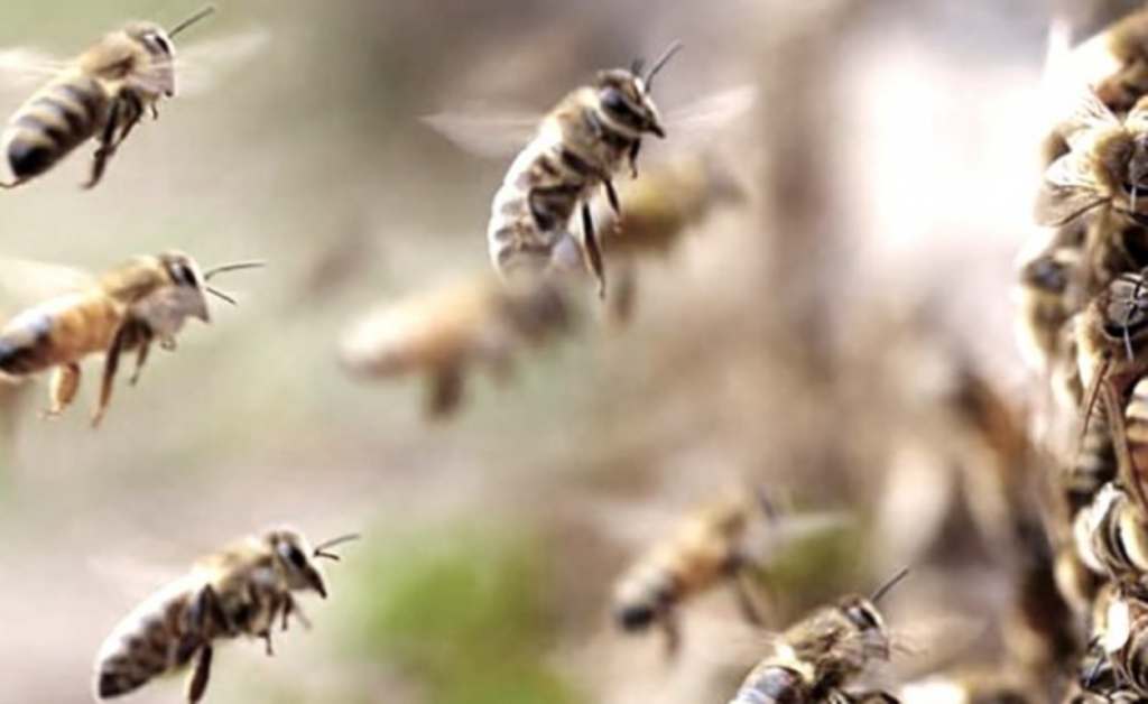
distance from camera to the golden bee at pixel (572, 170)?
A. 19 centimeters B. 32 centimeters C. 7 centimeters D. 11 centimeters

A. 19 centimeters

